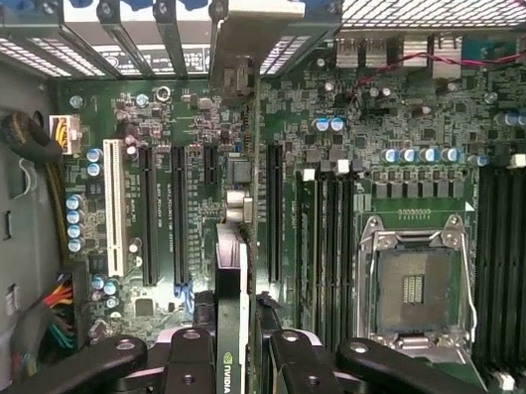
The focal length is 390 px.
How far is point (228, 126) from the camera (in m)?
0.253
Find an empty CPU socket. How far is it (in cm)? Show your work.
Pixel: (415, 288)
Endpoints: (359, 276), (466, 275)
Span in pixels = √((466 - 359)² + (276 - 275)²) = 107 px
Physical span ≈ 7.4 cm
Distance = focal length × physical span / span in pixels = 390 × 7.4 / 107 = 27.0 cm
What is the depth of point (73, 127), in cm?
23.7
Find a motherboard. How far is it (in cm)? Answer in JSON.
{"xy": [375, 108], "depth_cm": 24.9}
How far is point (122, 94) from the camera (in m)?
0.250
